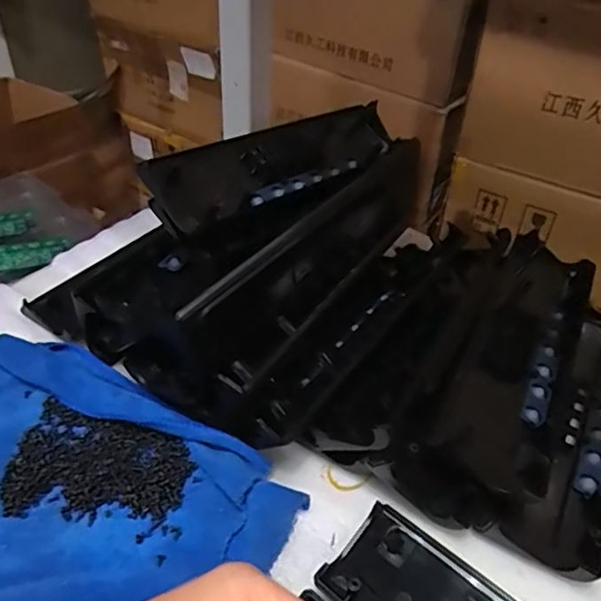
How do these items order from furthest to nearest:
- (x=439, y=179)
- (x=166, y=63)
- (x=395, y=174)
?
1. (x=166, y=63)
2. (x=439, y=179)
3. (x=395, y=174)

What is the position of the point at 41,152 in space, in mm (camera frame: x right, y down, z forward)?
(-663, -381, 1472)

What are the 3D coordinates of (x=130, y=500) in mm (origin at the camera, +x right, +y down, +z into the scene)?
(-100, 117, 336)

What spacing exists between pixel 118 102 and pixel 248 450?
5.401 feet

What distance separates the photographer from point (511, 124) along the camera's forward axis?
36.25 inches

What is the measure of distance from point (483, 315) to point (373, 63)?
0.93 metres

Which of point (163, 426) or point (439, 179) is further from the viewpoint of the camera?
point (439, 179)

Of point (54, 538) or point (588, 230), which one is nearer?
point (54, 538)

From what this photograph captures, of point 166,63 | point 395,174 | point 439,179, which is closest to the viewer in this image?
point 395,174

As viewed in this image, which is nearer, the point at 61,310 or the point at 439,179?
the point at 61,310

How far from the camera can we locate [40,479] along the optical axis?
1.123 ft

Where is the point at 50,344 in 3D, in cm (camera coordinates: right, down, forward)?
(-18.4, 3.2, 42.3)

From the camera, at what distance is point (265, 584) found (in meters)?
0.22

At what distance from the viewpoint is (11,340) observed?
408 mm

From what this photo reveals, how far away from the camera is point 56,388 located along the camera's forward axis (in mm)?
388

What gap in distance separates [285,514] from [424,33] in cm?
105.8

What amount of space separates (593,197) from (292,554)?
2.707 ft

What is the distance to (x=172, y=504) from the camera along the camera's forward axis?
335mm

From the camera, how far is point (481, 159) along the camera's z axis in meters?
0.98

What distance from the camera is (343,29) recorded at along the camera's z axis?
1301mm

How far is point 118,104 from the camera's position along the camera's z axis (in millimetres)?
1765

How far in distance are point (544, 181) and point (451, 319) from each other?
0.66 metres

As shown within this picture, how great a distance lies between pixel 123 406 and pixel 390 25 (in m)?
1.21
